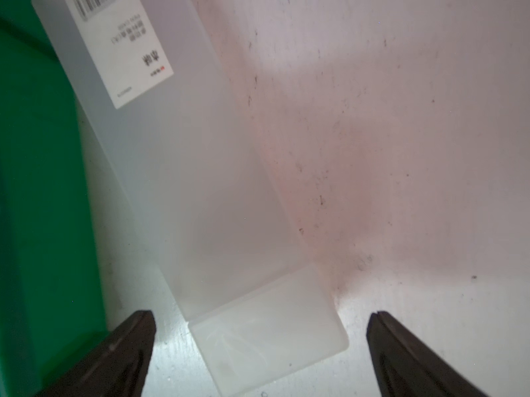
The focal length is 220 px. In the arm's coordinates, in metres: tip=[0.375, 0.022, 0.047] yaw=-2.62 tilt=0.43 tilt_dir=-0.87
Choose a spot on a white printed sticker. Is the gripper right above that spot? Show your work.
White printed sticker: pixel (122, 43)
Going straight down, the gripper lands at: (275, 285)
Error right in the image ≈ -0.074 m
Error up in the image ≈ 0.120 m
Image right, in the arm's axes = (cos(yaw), sin(yaw)) = (cos(-2.62), sin(-2.62)) = (-0.867, -0.498)
Image up, in the arm's axes = (-sin(yaw), cos(yaw)) = (0.498, -0.867)
Move = error right · image right + error up · image up = -0.074 · (-0.867, -0.498) + 0.120 · (0.498, -0.867) = (0.124, -0.067) m
Goal = tip + move = (0.375, 0.022) + (0.124, -0.067) = (0.499, -0.045) m
Distance to move = √(0.124² + (-0.067)²) = 0.141 m
Lined up (within 0.02 m)? 0.141 ≥ 0.02, so no
